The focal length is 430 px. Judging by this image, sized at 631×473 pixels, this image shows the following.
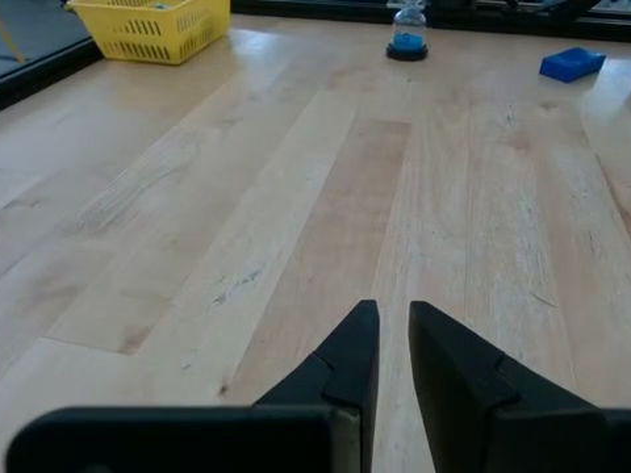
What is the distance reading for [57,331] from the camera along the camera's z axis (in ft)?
0.670

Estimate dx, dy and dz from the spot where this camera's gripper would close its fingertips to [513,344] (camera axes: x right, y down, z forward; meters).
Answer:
(0.070, 0.029, 0.076)

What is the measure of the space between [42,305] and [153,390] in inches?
3.23

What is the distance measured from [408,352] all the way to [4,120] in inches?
15.16

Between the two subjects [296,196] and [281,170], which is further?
[281,170]

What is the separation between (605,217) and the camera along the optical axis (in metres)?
0.247

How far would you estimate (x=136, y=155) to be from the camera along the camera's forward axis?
32.4cm

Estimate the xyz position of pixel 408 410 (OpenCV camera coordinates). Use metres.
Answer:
(0.037, 0.069, 0.165)

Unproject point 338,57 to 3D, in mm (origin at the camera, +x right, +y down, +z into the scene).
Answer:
(26, -199, 473)

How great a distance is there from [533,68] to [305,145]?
0.281 meters

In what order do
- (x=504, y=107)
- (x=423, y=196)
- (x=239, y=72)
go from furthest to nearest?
(x=239, y=72) → (x=504, y=107) → (x=423, y=196)

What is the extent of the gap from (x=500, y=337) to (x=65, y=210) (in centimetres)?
26.2

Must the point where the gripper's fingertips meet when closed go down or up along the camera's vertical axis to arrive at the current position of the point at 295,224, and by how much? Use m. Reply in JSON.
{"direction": "up", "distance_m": 0.028}

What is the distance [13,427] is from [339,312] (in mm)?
136

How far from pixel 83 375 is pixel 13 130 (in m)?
0.268

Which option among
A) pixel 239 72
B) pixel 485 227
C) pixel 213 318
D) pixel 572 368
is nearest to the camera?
pixel 572 368

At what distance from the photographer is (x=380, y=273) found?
0.221 m

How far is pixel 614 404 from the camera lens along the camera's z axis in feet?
0.525

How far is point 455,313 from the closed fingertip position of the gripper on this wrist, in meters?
0.105

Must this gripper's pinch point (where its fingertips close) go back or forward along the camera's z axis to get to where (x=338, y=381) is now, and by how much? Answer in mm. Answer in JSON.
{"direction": "back", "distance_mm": 43}

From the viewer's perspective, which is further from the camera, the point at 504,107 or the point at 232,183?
the point at 504,107

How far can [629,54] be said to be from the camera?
0.459 meters

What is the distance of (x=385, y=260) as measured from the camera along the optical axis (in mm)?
229

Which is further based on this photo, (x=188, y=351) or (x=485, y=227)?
(x=485, y=227)

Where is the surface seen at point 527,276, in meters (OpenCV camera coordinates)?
(0.112, 0.021, 0.215)

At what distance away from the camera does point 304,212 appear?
0.868 ft

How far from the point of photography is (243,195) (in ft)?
0.921
